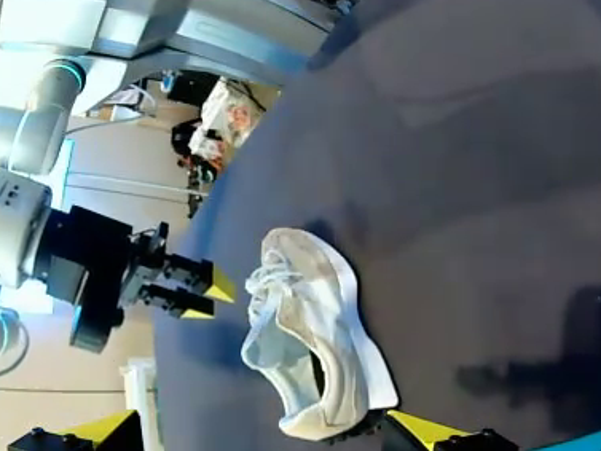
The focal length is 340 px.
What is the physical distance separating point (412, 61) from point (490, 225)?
0.236 meters

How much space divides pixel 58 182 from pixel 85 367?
1235 millimetres

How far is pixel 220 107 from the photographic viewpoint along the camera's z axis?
2393 millimetres

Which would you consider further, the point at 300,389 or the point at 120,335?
the point at 120,335

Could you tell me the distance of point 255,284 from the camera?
0.389 metres

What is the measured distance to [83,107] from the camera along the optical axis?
713 millimetres

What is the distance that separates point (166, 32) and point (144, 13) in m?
0.136

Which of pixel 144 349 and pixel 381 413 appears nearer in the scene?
pixel 381 413

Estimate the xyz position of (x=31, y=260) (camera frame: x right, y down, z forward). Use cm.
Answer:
(-21.0, 1.7, 20.3)

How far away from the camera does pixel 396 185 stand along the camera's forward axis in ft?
1.252

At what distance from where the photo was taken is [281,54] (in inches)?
32.55

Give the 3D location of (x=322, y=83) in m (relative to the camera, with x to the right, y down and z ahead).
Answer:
(0.041, -0.237, 0.525)

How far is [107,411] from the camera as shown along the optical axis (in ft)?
5.697

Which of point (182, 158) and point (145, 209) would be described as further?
point (182, 158)

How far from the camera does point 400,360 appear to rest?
1.076ft

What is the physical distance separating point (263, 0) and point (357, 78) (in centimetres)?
50.2

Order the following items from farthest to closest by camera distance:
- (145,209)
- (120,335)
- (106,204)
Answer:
1. (145,209)
2. (106,204)
3. (120,335)

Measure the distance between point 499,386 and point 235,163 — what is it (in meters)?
0.650

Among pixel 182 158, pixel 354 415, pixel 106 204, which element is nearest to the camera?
pixel 354 415

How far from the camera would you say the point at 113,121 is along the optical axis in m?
2.751

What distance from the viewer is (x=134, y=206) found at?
2.527 metres

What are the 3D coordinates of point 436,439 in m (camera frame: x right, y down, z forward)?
(0.035, 0.049, 0.065)

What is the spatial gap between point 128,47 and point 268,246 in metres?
0.543
